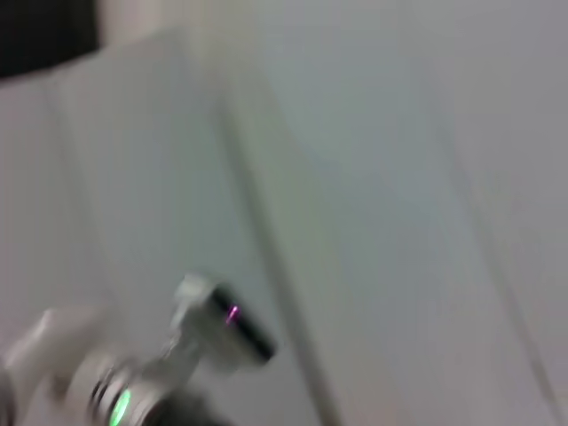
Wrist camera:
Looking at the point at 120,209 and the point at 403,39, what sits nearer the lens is the point at 403,39.
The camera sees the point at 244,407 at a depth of 43.3 inches.
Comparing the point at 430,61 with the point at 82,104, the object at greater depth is the point at 82,104.
